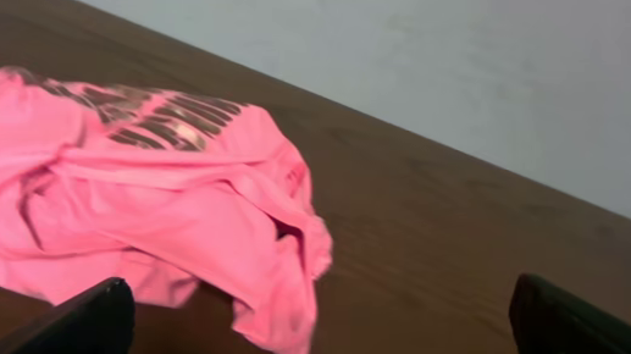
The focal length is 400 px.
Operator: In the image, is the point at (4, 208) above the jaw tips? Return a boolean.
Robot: True.
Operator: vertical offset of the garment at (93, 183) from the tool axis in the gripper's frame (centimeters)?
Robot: 6.8 centimeters down.
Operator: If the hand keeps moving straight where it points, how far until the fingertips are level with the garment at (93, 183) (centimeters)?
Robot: Roughly 17.0 centimeters.
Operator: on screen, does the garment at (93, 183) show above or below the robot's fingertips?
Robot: Above.
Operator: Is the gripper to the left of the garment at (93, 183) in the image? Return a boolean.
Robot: false
